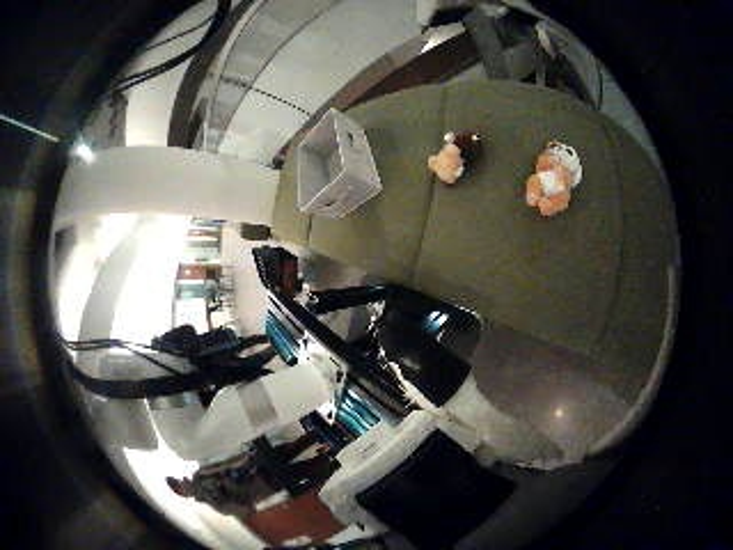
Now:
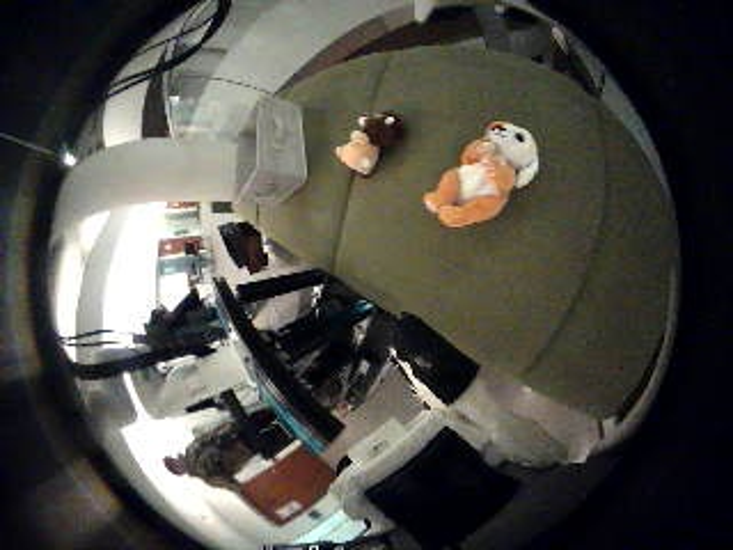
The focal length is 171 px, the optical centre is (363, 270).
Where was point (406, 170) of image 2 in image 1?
[487, 179]
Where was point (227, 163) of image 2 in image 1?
[265, 187]
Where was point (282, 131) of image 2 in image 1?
[357, 143]
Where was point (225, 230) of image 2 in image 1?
[259, 253]
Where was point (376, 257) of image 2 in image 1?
[466, 258]
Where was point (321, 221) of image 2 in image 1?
[398, 229]
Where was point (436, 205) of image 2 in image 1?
[534, 199]
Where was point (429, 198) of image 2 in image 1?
[530, 192]
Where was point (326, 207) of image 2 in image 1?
[404, 216]
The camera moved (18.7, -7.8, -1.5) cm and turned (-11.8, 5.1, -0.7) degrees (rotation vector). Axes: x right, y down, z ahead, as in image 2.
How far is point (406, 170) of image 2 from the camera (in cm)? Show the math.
Match in image 1: (487, 179)
Lens distortion: too large to triangulate
Depth by eye ≈ 31.7 cm
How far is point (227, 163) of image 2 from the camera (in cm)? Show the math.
Match in image 1: (265, 187)
Lens distortion: too large to triangulate
Depth by eye ≈ 103.5 cm
